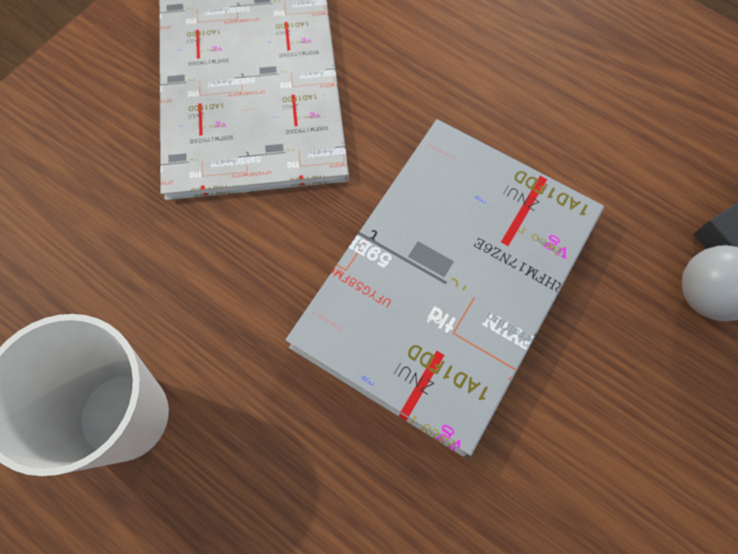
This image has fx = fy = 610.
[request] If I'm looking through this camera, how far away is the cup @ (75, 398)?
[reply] about 13.9 inches
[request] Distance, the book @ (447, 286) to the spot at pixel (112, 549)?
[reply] about 9.6 inches
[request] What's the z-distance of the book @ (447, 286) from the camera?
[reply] about 14.8 inches
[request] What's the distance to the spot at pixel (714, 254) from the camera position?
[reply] about 14.4 inches
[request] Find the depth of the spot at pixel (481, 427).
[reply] about 13.7 inches
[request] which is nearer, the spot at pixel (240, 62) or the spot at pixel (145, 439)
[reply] the spot at pixel (145, 439)
